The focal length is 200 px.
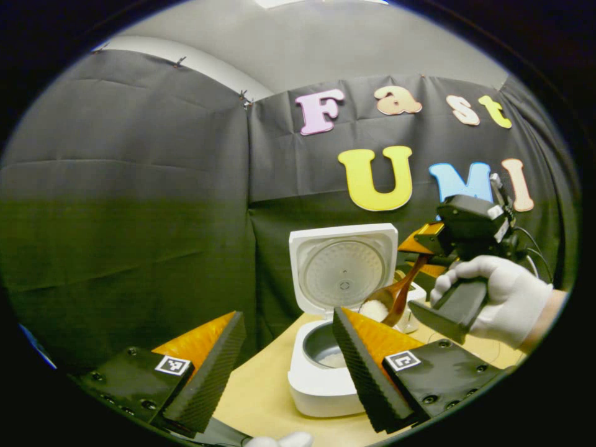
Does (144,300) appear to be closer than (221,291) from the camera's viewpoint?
Yes

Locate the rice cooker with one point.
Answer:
(326, 365)

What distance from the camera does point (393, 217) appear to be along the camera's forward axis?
840mm

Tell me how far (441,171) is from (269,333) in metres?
1.355

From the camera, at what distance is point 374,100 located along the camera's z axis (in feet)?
2.824

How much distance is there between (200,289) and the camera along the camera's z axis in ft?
2.453

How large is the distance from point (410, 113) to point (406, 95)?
0.160m

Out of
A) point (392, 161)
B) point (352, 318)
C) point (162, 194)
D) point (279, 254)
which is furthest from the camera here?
point (279, 254)

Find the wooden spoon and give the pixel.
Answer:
[393, 298]

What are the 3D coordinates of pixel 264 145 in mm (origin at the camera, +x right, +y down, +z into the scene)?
(-191, -527, 1084)

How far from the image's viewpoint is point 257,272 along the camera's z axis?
1.070 meters

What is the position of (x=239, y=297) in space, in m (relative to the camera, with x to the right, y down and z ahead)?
(-0.292, 0.432, 0.918)

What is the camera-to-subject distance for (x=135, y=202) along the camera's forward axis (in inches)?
21.51

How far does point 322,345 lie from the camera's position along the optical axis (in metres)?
0.433

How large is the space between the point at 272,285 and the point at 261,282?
0.234 feet

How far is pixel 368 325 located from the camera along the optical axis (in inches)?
4.36

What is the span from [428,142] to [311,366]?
3.617ft

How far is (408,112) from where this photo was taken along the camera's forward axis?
78.0 cm

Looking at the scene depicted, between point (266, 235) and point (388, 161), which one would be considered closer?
point (388, 161)

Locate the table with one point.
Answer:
(260, 398)
